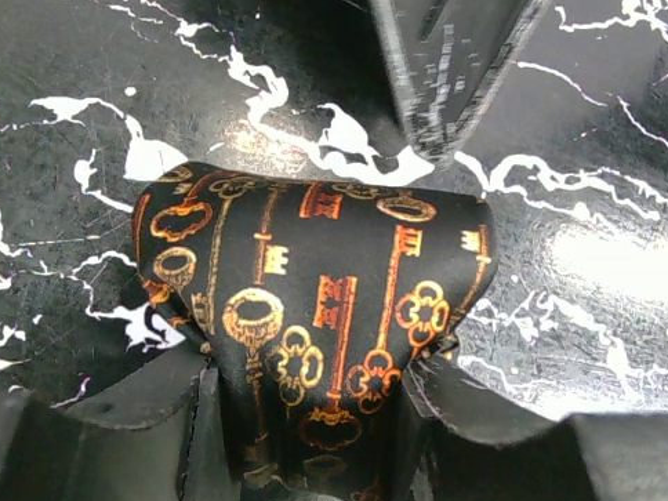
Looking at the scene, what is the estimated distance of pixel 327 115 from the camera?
0.583ft

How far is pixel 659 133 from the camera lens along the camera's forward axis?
0.23 meters

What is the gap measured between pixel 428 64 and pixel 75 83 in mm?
101

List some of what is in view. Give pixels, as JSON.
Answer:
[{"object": "dark tie", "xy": [322, 296]}]

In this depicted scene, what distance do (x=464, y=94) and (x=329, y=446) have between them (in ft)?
0.34

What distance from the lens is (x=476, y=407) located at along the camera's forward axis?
7.9 centimetres

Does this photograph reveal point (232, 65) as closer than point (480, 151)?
Yes

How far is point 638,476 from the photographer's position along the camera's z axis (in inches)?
1.26

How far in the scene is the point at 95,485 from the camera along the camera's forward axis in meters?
0.03

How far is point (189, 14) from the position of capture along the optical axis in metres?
0.17

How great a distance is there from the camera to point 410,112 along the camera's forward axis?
0.509 feet

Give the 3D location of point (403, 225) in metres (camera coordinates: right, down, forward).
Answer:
(0.012, -0.004, 0.094)

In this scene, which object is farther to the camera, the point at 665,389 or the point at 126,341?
the point at 665,389

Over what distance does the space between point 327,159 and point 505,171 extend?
0.07m

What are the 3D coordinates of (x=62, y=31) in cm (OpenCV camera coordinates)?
(-7.9, -6.4, 15.3)

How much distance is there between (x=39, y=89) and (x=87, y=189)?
1.26 inches

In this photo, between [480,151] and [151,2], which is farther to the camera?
[480,151]

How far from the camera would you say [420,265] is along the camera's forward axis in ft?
0.30
